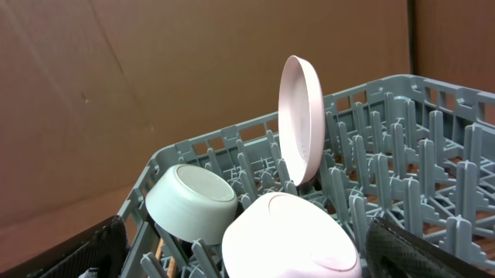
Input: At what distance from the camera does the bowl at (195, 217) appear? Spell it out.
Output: Twenty-seven centimetres.
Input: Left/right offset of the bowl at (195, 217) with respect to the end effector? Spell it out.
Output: Left six centimetres.
